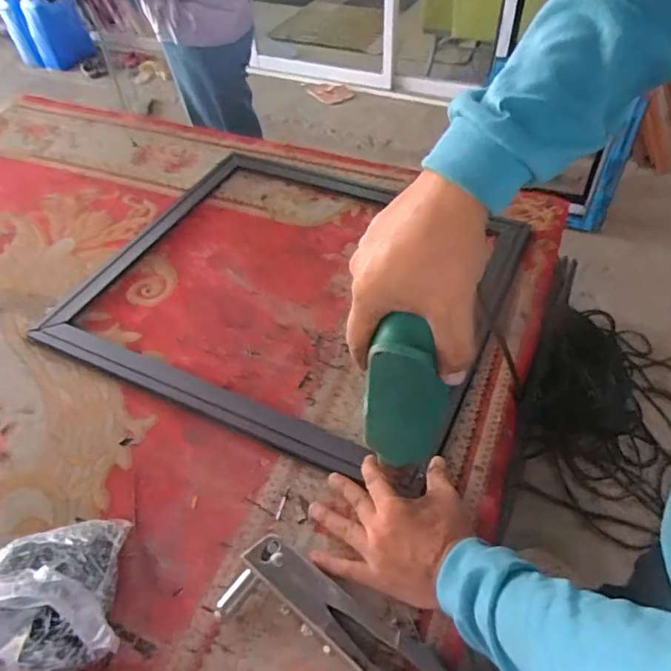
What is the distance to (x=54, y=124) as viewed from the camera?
109.2 cm

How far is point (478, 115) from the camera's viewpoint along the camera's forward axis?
0.947 ft

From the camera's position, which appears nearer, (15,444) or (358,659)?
(358,659)

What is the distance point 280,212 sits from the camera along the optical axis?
2.873ft

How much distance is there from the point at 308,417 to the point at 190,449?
13.6 cm

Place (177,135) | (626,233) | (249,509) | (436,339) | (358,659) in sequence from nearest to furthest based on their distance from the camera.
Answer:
1. (436,339)
2. (358,659)
3. (249,509)
4. (177,135)
5. (626,233)

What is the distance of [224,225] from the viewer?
85.0cm

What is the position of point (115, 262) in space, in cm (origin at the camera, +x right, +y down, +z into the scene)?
(-32.8, -10.9, 77.2)

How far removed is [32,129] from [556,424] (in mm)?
1453

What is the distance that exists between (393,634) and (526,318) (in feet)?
1.391

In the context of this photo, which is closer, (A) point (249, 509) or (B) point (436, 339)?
(B) point (436, 339)

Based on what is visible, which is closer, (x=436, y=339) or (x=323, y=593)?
(x=436, y=339)

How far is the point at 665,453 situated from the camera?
4.507 feet

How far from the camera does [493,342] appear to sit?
2.155 feet

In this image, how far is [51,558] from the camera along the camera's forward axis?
0.461 metres

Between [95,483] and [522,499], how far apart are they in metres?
1.034

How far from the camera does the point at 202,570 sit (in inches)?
19.41

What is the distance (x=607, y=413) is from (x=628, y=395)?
9.8cm

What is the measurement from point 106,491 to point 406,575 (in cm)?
32.5

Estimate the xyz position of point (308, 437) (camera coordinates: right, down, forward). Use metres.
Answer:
(-0.030, 0.114, 0.576)

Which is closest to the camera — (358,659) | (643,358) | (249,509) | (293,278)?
(358,659)

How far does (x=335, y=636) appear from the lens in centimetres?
43.5

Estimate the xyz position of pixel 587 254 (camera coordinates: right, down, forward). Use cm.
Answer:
(91.5, -29.4, 187.5)
